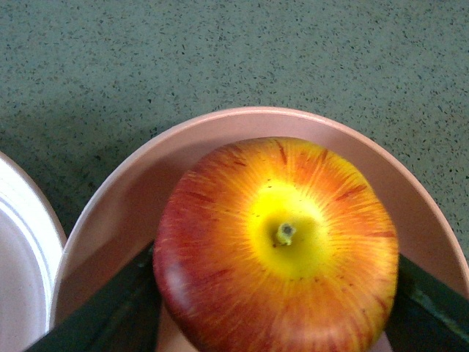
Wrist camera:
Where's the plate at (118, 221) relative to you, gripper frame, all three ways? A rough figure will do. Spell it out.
Left by fifty millimetres, up by six millimetres, forward by four millimetres.
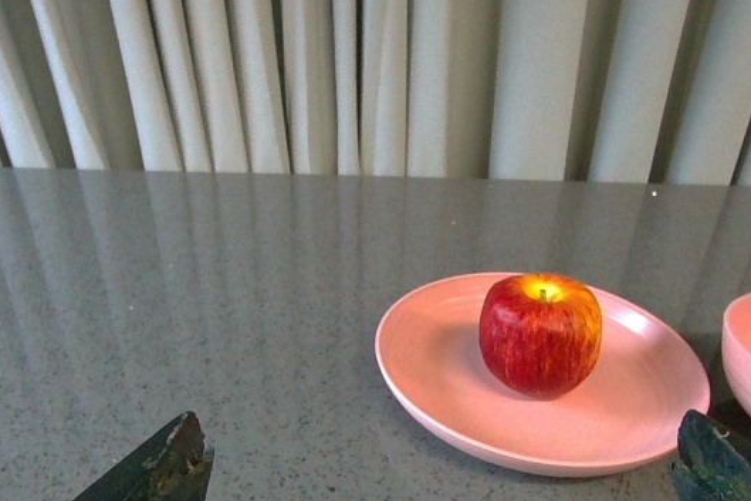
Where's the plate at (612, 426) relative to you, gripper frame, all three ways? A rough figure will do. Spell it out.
Right by one hundred twenty-one millimetres, down by one hundred fifty millimetres, forward by one hundred sixty-one millimetres.
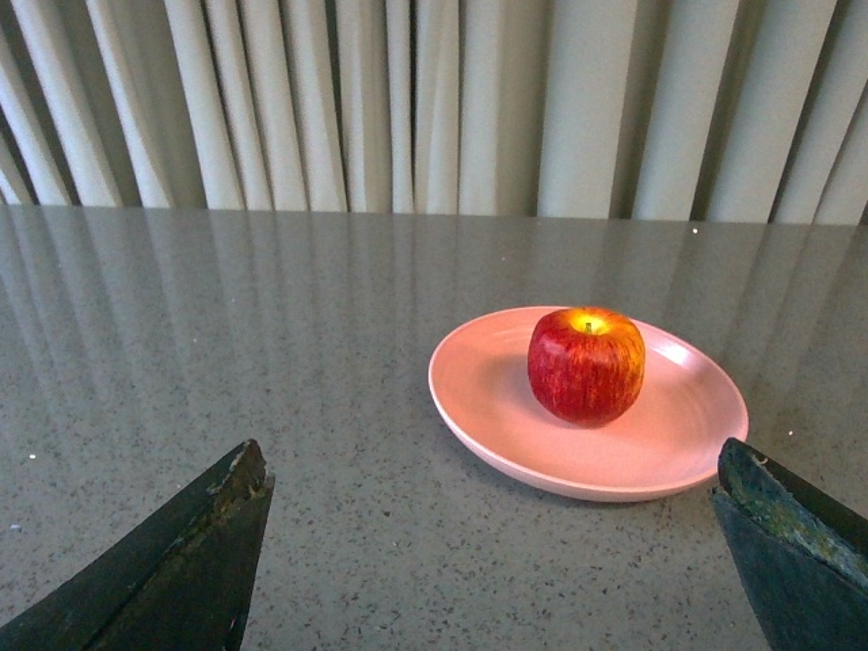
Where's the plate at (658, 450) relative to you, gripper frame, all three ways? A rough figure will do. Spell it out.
Right by one hundred twenty-four millimetres, down by one hundred fifty millimetres, forward by one hundred sixty-three millimetres.
